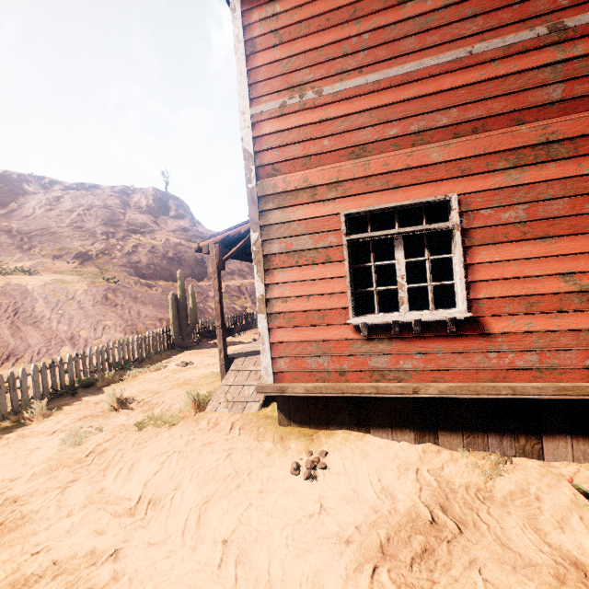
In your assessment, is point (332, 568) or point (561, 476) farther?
point (561, 476)

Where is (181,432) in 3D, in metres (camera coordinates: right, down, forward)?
(-1.73, 2.11, 4.52)

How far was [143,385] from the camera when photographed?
750cm

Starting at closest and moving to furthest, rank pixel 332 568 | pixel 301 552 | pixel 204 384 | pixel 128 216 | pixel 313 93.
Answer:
pixel 332 568 < pixel 301 552 < pixel 313 93 < pixel 204 384 < pixel 128 216

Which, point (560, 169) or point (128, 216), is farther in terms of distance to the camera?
point (128, 216)

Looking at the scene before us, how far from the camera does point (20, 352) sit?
11.3 metres

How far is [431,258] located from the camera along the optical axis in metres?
3.74

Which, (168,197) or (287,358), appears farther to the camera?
(168,197)

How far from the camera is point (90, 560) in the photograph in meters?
2.66

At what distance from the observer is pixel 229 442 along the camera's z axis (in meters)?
4.12

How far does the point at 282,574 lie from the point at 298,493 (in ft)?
2.91

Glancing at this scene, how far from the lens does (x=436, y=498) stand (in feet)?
10.0

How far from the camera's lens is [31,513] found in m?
3.31

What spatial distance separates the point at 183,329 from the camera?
12.7 meters

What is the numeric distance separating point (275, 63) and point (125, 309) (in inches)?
572

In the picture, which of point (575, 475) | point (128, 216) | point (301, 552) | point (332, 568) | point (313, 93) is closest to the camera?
point (332, 568)

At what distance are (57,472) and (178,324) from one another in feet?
28.7

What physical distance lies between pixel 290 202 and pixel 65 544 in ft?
14.8

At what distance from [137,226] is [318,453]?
39.8 meters

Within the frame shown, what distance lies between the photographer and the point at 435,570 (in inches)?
90.0

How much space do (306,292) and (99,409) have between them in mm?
5092

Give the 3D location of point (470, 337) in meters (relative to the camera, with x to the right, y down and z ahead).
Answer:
(2.16, 0.52, 3.61)

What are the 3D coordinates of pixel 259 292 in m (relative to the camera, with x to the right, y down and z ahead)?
(-0.51, -0.03, 4.32)
